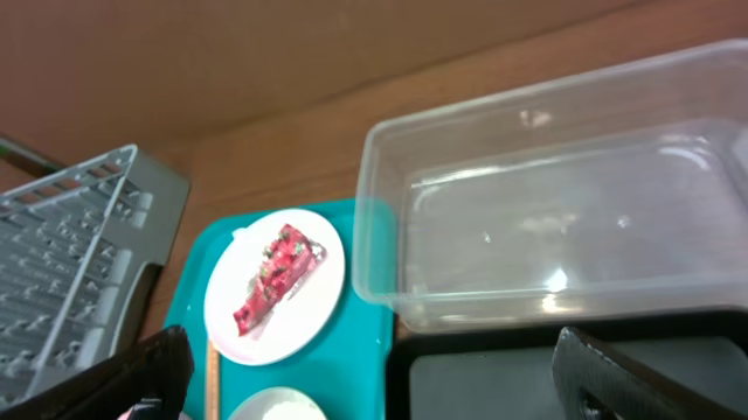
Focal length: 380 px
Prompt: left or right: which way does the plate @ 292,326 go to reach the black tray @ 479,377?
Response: right

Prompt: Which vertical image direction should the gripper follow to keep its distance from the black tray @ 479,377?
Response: up

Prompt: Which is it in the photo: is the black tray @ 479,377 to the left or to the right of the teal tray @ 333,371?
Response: right

